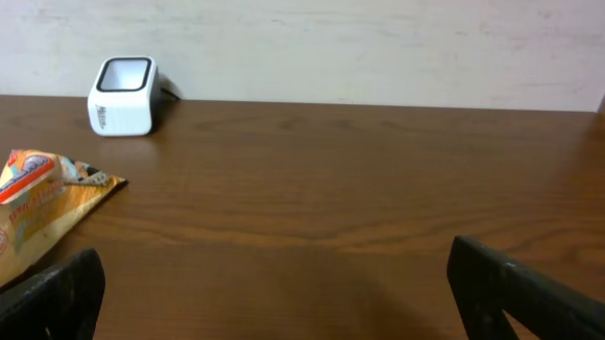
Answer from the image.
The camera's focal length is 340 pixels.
The snack bag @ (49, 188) - right of the hand or not? Return JSON.
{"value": false}
Along the gripper's forward direction, how far do the fingertips have left to the snack bag? In centimeters, please. Return JSON.
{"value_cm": 19.1}
